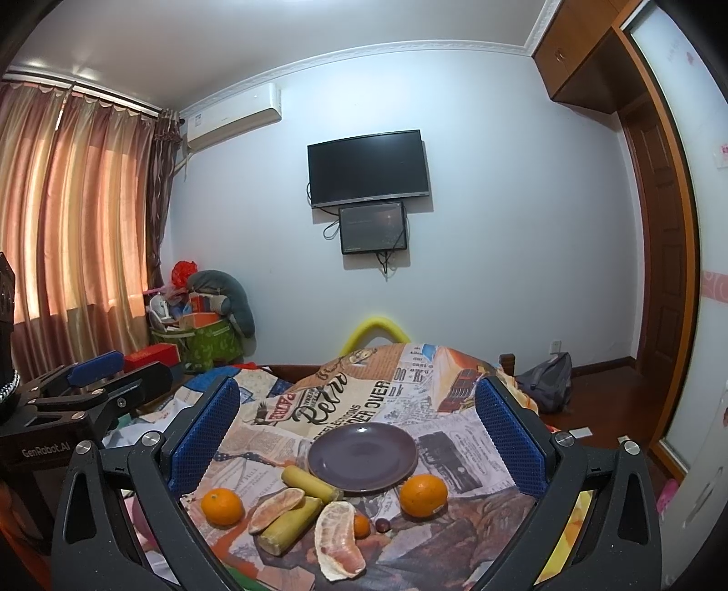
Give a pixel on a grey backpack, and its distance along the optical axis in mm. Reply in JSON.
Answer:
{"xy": [548, 380], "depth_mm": 1272}

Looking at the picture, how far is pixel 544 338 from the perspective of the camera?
1580 mm

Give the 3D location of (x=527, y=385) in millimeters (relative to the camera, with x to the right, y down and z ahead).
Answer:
(973, 474, 1333)

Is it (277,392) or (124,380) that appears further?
(277,392)

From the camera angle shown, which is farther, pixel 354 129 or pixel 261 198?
pixel 261 198

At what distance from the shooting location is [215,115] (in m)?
1.615

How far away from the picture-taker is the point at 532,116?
1.330 metres

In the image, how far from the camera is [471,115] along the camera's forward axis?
1429 mm

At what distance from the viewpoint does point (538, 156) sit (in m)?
1.385

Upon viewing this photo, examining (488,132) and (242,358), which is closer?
(488,132)

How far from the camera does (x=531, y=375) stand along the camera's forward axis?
1.363 meters

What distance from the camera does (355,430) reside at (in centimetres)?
52.5

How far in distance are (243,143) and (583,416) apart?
9.684 ft

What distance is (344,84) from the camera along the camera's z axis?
1544 millimetres

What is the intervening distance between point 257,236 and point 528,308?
1.881m

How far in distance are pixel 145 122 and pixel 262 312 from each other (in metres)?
1.954

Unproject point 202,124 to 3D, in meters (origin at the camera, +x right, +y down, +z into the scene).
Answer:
(-1.204, -1.396, 1.646)

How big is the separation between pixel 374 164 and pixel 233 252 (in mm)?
1156

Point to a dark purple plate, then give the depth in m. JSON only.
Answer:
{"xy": [362, 457], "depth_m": 0.454}
